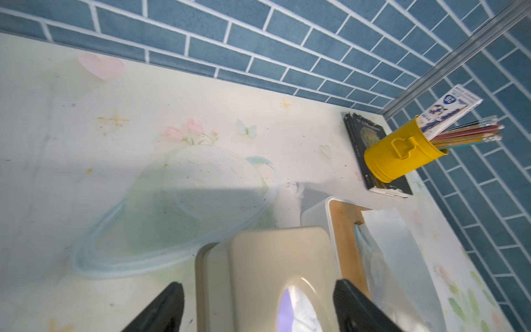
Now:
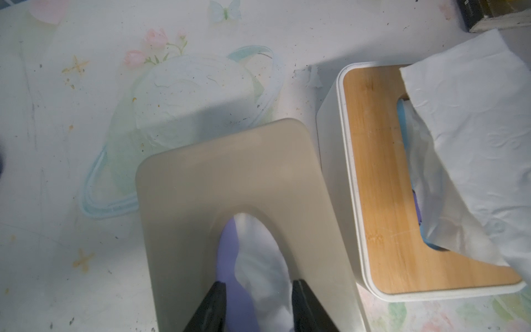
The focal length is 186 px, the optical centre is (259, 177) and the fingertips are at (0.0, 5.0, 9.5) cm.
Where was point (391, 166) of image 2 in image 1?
[355, 264]
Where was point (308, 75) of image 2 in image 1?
[297, 189]
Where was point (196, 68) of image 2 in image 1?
[223, 158]
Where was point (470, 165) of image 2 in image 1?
[399, 272]
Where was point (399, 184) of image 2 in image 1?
[360, 277]
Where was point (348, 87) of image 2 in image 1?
[331, 209]
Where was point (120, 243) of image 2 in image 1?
[115, 313]
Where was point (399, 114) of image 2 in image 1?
[355, 232]
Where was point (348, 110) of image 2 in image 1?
[333, 223]
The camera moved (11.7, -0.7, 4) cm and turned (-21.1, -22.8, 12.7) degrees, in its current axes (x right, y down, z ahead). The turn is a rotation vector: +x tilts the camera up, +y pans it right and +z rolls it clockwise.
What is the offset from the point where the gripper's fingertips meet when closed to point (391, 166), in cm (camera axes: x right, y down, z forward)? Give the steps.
Same point in image 1: (355, 264)
Lens distortion: small
Without the rotation = (355, 264) rotated by (21.1, 22.8, -12.7) degrees = (480, 169)
Shift in x = 480 - 391 = 89 px
Pixels from centre = 480 - 259 = 221 px
Depth = (focal length * move right - pixels from centre * move ahead) / shift = (186 * 11.7 - 221 * 4) / 89 = (2176.2 - 884) / 89 = 1292.2 / 89 = 14.5 cm
Right of the camera = (x - centre x) * depth / focal length = (391 - 259) * 14.5 / 186 = 10.3 cm
Down from the camera = (y - centre y) * depth / focal length = (166 - 177) * 14.5 / 186 = -0.9 cm
Offset = (right, down, depth) - fingertips = (10.3, -0.9, 14.5) - (0.0, 5.0, 9.5) = (10.3, -5.9, 5.0) cm
Is that point where the fingertips would close? no
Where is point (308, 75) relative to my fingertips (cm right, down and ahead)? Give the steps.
Same point in image 1: (297, 189)
Lens distortion: small
Without the rotation = (297, 189) rotated by (21.1, 22.8, -12.7) degrees = (385, 92)
Shift in x = 385 - 308 = 77 px
Pixels from centre = 385 - 259 = 126 px
Depth = (focal length * move right - pixels from centre * move ahead) / shift = (186 * 11.7 - 126 * 4) / 77 = (2176.2 - 504) / 77 = 1672.2 / 77 = 21.7 cm
Right of the camera: about 5.8 cm
Down from the camera: about -11.1 cm
Offset = (right, down, depth) - fingertips = (5.8, -11.1, 21.7) - (0.0, 5.0, 9.5) = (5.8, -16.1, 12.2) cm
Is that point where the fingertips would close? no
